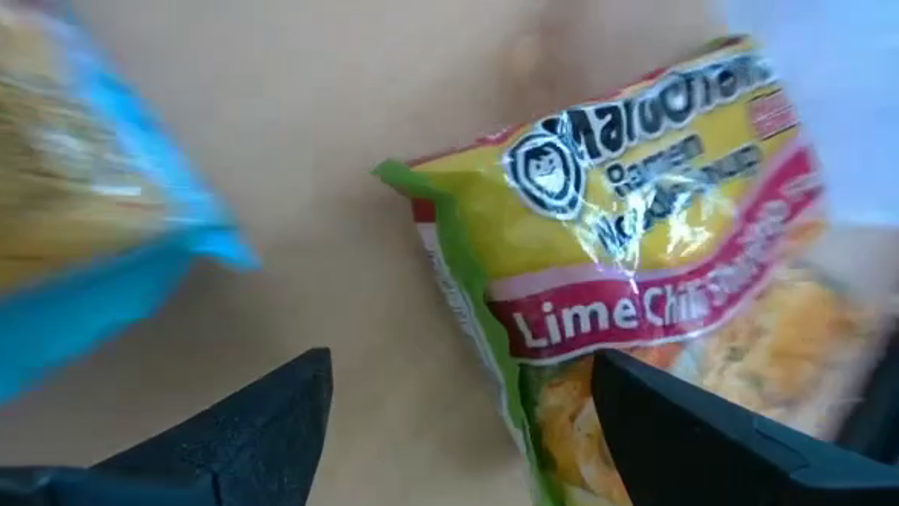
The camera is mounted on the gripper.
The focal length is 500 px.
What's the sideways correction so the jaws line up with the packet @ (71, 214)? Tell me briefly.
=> From here, 0.061 metres left.
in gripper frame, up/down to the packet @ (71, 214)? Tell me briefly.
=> 0.040 metres up relative to the gripper axis.
